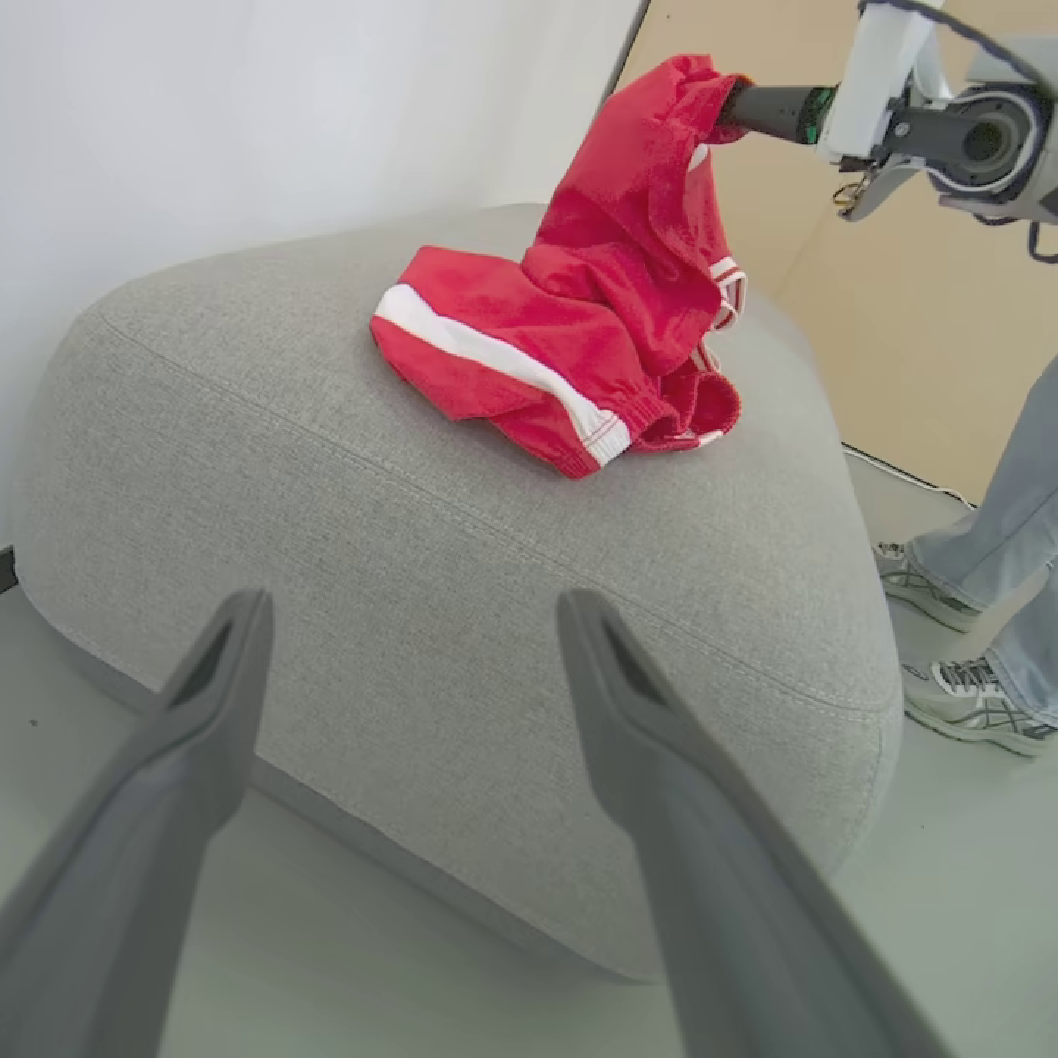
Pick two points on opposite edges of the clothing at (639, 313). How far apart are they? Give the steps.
Actual size: about 16.8 cm
Edge pixels: (551, 203), (730, 427)
Apparent size = sqrt((730 - 551)^2 + (427 - 203)^2) = 287 px
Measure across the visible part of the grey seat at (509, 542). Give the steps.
Actual size: about 49.2 cm
Edge pixels: (106, 297), (889, 773)
Apparent size = sqrt((889 - 106)^2 + (773 - 297)^2) = 916 px
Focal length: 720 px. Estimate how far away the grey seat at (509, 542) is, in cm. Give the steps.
Depth = focal length * actual size / apparent size = 720 * 49.2 / 916 = 38.7 cm
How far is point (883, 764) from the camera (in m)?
0.35
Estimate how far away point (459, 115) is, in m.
0.94
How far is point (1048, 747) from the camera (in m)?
0.99
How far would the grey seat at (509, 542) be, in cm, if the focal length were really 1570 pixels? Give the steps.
Depth = focal length * actual size / apparent size = 1570 * 49.2 / 916 = 84.3 cm
